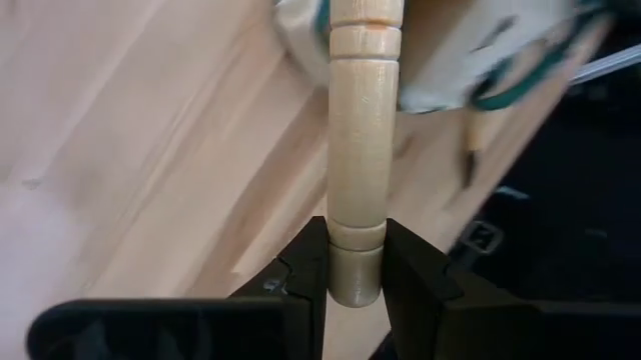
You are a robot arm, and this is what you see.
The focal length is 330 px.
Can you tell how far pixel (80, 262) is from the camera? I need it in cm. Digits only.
25.1

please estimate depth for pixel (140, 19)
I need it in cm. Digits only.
21.4

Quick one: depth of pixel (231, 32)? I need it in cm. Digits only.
24.7

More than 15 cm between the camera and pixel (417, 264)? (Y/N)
N

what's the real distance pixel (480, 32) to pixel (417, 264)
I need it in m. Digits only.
0.233

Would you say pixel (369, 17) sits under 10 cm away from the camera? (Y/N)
Y

